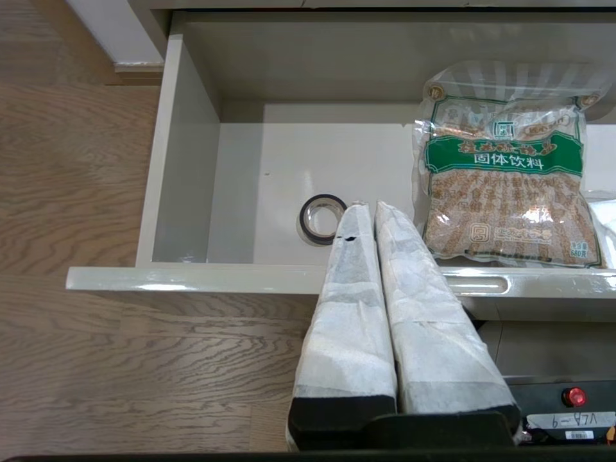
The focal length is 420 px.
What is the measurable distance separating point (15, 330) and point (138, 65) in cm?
71.2

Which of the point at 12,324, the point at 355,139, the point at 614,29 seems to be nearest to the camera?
the point at 614,29

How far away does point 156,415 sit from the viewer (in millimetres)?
911

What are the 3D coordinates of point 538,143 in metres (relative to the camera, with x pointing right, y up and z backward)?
(0.302, 0.115, -0.527)

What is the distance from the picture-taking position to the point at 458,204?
1.629 ft

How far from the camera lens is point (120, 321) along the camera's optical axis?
973 mm

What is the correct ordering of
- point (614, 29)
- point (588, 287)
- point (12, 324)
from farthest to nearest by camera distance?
1. point (12, 324)
2. point (614, 29)
3. point (588, 287)

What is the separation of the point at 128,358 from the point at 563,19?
989 millimetres

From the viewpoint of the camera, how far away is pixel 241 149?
61.1cm

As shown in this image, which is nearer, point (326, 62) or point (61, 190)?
point (326, 62)

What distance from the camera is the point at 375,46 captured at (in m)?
0.490

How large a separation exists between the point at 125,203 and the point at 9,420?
53.6 centimetres

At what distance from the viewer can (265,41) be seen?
493mm

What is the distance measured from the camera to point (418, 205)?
55.9cm

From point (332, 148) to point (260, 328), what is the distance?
0.497 m

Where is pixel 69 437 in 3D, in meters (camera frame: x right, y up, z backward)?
(-0.510, -0.444, -0.921)

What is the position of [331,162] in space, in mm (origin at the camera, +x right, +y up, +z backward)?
(35, 96, -593)

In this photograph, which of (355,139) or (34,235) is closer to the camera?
(355,139)

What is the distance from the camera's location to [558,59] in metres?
0.490

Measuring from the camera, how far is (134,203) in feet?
3.417

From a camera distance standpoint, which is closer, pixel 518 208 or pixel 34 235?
pixel 518 208

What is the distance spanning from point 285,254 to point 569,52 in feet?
1.402

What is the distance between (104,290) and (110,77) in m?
0.988
